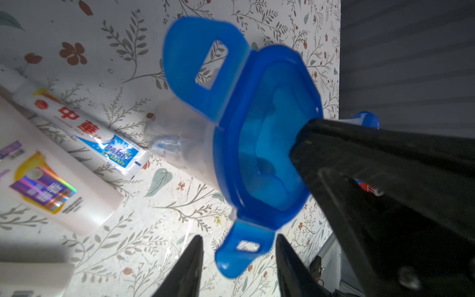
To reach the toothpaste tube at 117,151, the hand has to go left.
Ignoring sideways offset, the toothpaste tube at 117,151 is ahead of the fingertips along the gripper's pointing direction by 2.8 inches.
